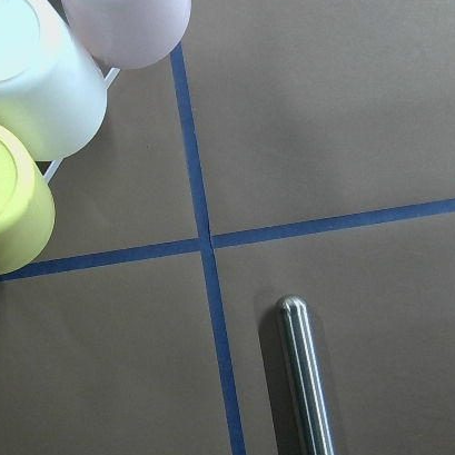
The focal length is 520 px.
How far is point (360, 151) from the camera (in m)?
0.385
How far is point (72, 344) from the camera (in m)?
0.380
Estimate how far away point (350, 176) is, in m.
0.384
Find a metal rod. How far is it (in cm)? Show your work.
Position in the image: (294, 320)
Edge pixels: (298, 409), (325, 404)
Apparent span = √((325 − 298)² + (409 − 404)²) = 27 px
Real span ≈ 1.9 cm
Distance from the camera = focal length × real span / apparent span = 520 × 1.9 / 27 = 36.6 cm
